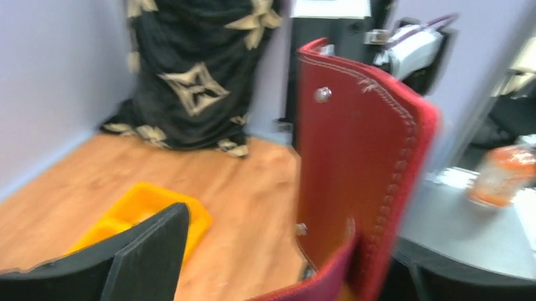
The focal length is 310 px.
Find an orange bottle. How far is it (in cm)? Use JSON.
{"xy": [512, 166], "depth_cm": 71.8}
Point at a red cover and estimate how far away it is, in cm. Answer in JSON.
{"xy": [369, 127], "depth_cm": 9.8}
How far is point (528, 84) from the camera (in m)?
2.172
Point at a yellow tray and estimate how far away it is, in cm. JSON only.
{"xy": [147, 199], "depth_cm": 68.8}
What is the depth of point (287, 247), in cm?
67.3
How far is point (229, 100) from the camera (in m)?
0.804
